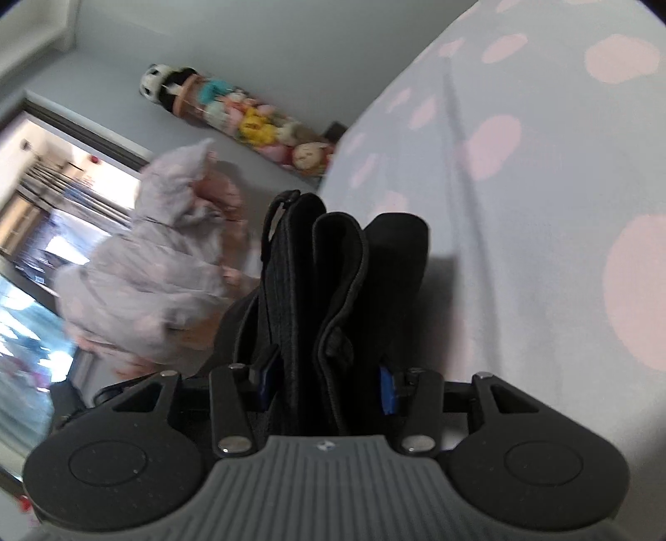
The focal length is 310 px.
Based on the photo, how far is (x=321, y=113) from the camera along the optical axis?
144.5cm

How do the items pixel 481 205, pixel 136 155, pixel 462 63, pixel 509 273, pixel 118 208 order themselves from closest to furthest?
pixel 509 273 → pixel 481 205 → pixel 462 63 → pixel 136 155 → pixel 118 208

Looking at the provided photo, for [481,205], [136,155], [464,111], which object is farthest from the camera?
[136,155]

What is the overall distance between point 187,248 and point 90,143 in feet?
3.213

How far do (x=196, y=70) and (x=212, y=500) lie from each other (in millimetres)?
1827

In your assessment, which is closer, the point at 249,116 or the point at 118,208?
the point at 249,116

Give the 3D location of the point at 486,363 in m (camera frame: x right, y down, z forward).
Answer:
(0.083, 0.043, 0.143)

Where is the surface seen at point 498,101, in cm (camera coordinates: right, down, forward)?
(15.8, -16.7, 22.1)

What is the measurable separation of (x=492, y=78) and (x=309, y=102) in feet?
4.522

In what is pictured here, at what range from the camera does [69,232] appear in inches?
59.52

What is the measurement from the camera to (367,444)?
5.8 centimetres

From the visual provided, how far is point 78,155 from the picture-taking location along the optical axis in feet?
6.138

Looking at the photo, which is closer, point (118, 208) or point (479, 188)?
point (479, 188)

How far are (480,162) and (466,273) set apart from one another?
10.1cm

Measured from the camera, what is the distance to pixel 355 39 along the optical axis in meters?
1.073

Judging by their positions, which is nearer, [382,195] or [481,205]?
[481,205]

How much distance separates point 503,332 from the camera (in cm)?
14.2

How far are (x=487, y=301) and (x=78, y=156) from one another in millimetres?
3011

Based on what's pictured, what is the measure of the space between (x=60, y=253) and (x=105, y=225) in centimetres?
47.8

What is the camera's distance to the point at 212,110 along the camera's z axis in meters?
1.298

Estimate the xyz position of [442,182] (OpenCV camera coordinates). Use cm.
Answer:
(10.1, -8.7, 25.3)

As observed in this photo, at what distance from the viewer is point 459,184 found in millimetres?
229

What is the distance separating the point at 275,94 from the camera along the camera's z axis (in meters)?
1.382
